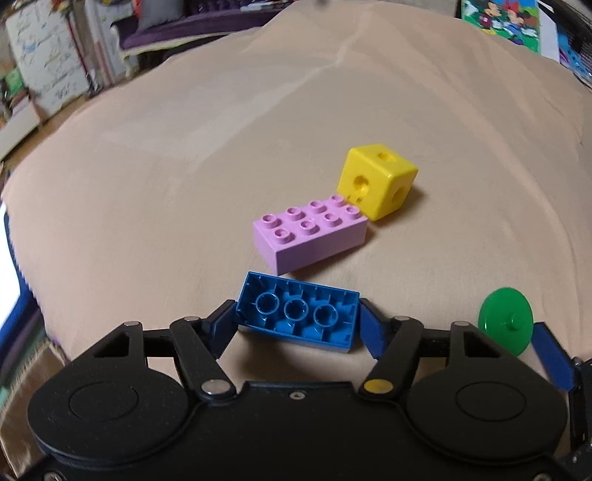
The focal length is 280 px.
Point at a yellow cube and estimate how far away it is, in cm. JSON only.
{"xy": [381, 181], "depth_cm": 16.3}
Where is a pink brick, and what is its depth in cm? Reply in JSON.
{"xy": [311, 237], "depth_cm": 14.9}
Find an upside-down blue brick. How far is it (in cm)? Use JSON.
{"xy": [298, 318], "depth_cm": 12.8}
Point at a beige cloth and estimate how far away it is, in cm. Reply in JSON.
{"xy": [185, 167], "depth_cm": 24.5}
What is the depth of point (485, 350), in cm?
7.3
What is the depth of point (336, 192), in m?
0.21
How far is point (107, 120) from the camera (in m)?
0.38
